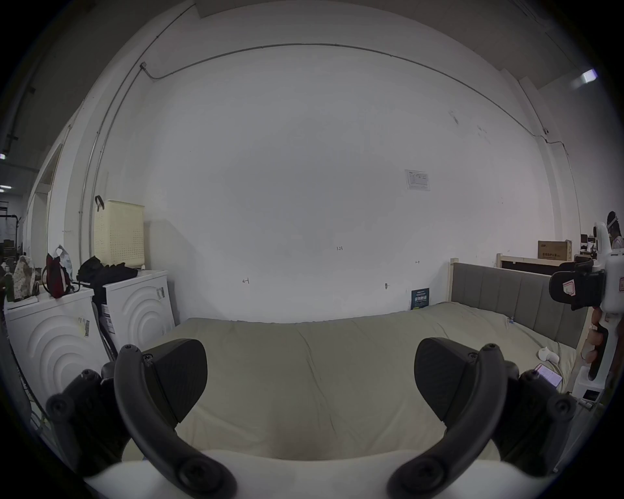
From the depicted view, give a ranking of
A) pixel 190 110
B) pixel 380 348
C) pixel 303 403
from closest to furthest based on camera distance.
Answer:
1. pixel 303 403
2. pixel 380 348
3. pixel 190 110

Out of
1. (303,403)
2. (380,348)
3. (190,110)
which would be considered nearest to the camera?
(303,403)

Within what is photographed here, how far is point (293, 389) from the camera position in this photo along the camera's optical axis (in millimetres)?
512

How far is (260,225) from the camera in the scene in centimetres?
119.3

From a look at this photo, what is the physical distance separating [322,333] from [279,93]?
1.810 metres

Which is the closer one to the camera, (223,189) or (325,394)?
(325,394)

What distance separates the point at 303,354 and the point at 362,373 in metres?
0.282

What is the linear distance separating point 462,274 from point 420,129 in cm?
126.0

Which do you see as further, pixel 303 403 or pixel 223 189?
pixel 223 189

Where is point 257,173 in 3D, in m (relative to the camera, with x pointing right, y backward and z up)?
(-0.378, -1.182, 0.532)

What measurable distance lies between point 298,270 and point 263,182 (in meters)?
0.648

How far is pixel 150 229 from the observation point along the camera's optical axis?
1149 mm

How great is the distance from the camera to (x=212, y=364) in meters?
0.610

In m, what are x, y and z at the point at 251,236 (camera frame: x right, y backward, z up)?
(-0.410, -1.192, 0.095)

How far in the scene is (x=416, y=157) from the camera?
48.29 inches

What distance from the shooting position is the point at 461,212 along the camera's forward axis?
126.4 centimetres

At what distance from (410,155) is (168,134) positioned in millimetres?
2120

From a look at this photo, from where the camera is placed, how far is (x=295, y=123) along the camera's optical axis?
118.2 cm

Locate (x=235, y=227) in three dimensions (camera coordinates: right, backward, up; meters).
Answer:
(-0.524, -1.186, 0.157)

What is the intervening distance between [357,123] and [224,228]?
1.276 metres

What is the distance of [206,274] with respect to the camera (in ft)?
3.884

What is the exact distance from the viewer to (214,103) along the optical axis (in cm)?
113.3
